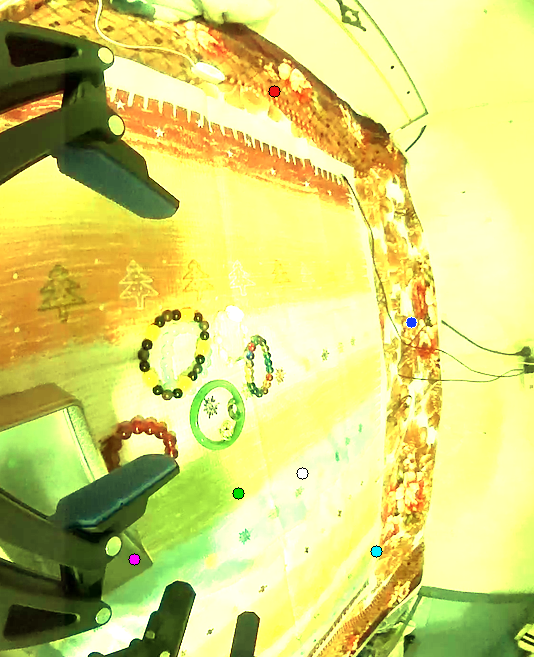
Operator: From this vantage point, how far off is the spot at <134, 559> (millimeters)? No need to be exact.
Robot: About 147 mm
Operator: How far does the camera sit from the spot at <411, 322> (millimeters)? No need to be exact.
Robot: About 822 mm
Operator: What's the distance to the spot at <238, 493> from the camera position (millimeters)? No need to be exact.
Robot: About 309 mm
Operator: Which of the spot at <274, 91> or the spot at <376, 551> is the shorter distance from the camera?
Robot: The spot at <274, 91>
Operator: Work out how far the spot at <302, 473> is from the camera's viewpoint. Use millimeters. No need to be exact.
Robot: About 406 mm
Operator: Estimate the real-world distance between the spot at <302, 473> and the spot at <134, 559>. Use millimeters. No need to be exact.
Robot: About 306 mm
